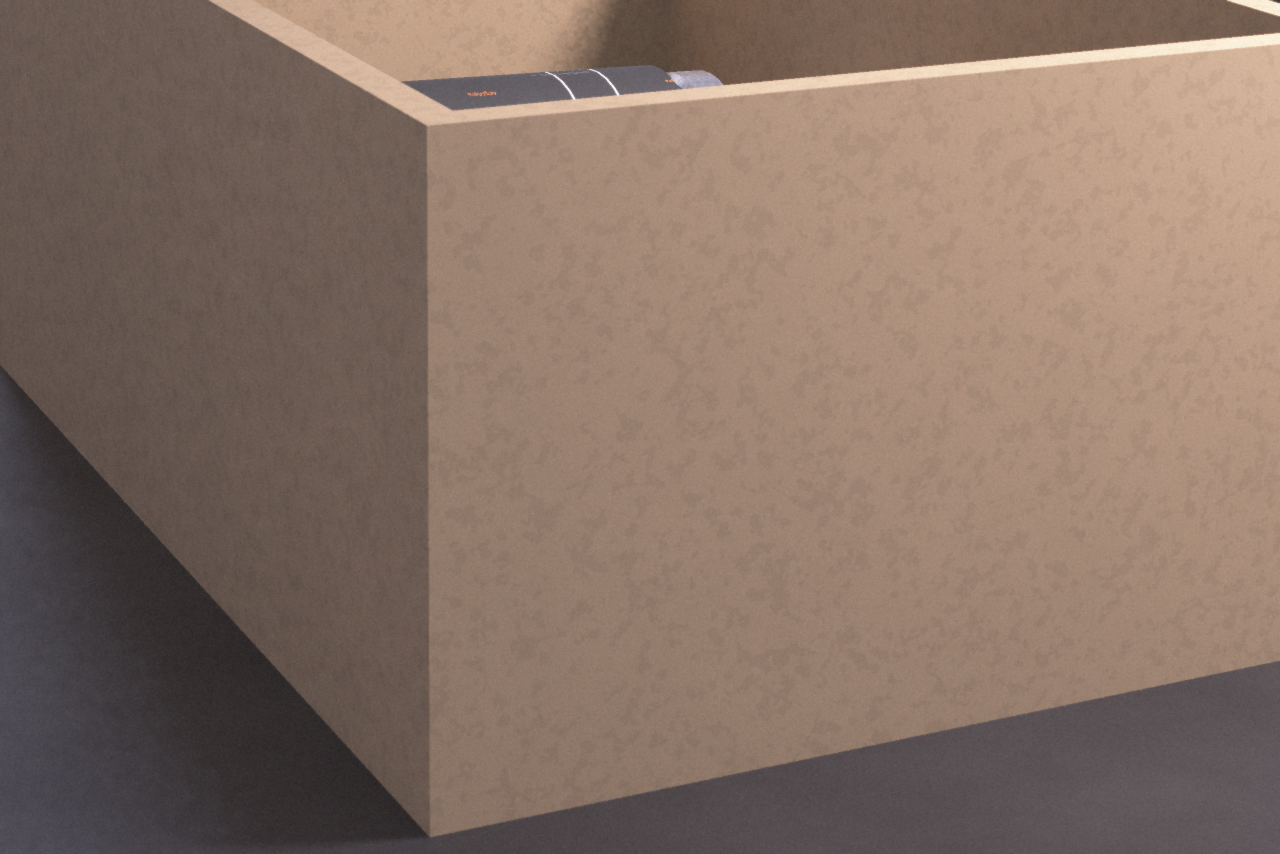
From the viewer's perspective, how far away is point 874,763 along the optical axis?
726 mm

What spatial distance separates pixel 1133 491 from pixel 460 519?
188 millimetres

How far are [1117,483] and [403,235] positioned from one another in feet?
0.678

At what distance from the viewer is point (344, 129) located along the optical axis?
673 mm

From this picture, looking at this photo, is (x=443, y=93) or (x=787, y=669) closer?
(x=787, y=669)

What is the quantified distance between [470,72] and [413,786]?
406 millimetres

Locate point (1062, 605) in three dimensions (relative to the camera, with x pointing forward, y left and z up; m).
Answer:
(0.749, -0.108, -0.046)

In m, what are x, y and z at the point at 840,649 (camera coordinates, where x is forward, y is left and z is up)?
(0.722, -0.049, -0.055)

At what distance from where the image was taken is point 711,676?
2.318 ft

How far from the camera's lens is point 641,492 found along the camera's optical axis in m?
0.681

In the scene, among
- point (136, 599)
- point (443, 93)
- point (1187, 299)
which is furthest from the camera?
point (443, 93)

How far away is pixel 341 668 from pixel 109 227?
0.196m

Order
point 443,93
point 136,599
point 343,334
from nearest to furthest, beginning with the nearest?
point 343,334
point 136,599
point 443,93

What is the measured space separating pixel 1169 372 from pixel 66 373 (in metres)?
0.365

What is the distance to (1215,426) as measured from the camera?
754mm

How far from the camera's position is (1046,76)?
696mm

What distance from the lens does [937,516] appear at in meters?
0.722

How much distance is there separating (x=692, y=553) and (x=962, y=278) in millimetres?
93

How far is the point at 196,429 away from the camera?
0.808 meters

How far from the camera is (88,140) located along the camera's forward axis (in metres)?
0.867

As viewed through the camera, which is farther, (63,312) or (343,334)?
(63,312)

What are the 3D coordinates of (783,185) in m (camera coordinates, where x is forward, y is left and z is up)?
(0.673, -0.033, 0.055)

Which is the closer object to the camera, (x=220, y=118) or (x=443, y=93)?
(x=220, y=118)
